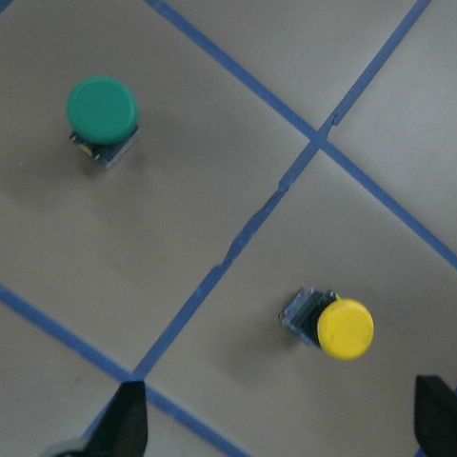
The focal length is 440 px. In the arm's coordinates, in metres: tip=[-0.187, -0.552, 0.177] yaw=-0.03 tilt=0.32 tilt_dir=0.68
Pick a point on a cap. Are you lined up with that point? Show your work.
Cap: pixel (102, 107)
Spot straight below the gripper: (204, 328)
Gap right in the picture: about -0.068 m
Gap up in the picture: about 0.134 m
Picture right, in the arm's axes = (cos(yaw), sin(yaw)) = (cos(-0.03), sin(-0.03)) = (1.000, -0.030)
Picture up, in the arm's axes = (-sin(yaw), cos(yaw)) = (0.030, 1.000)
Move = gap right * picture right + gap up * picture up = -0.068 * (1.000, -0.030) + 0.134 * (0.030, 1.000) = (-0.064, 0.136) m
New position = tip + move = (-0.187, -0.552) + (-0.064, 0.136) = (-0.251, -0.416) m
Distance to move = sqrt((-0.064)^2 + 0.136^2) = 0.150 m
Lined up (within 0.02 m)? 0.150 >= 0.02, so no
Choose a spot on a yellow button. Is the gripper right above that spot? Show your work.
Yellow button: pixel (345, 326)
Spot straight below the gripper: (204, 328)
Gap right in the picture: about 0.077 m
Gap up in the picture: about 0.007 m
Picture right, in the arm's axes = (cos(yaw), sin(yaw)) = (cos(-0.03), sin(-0.03)) = (1.000, -0.030)
Picture up, in the arm's axes = (-sin(yaw), cos(yaw)) = (0.030, 1.000)
Move = gap right * picture right + gap up * picture up = 0.077 * (1.000, -0.030) + 0.007 * (0.030, 1.000) = (0.077, 0.005) m
New position = tip + move = (-0.187, -0.552) + (0.077, 0.005) = (-0.110, -0.547) m
Distance to move = sqrt(0.077^2 + 0.005^2) = 0.077 m
Lined up (within 0.02 m)? 0.077 >= 0.02, so no
